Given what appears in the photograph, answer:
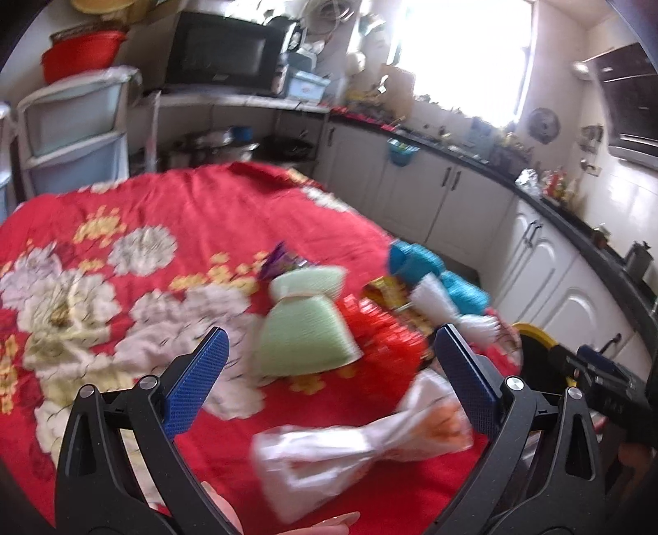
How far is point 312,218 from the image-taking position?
0.458m

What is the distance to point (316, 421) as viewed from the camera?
180mm

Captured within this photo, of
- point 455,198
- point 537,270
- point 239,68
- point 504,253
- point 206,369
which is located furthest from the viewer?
point 455,198

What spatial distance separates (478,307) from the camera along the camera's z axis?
0.306 metres

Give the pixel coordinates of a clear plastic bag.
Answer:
(350, 449)

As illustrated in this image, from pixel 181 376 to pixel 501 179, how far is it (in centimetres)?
163.4

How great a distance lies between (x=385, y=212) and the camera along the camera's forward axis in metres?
1.606

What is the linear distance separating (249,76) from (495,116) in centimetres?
186.1

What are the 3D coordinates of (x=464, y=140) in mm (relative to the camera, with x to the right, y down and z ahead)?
(1047, -930, 1587)

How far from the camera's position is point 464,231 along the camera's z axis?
1.435 m

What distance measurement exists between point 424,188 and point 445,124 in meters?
0.732

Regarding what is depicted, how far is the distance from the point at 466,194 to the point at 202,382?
1.589 m

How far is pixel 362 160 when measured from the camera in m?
1.493

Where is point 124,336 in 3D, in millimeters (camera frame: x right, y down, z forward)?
(-199, 72, 180)

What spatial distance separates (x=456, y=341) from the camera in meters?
0.089

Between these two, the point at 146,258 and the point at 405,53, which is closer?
the point at 146,258

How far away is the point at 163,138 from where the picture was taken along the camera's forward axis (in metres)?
0.867

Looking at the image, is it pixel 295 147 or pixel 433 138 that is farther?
pixel 433 138
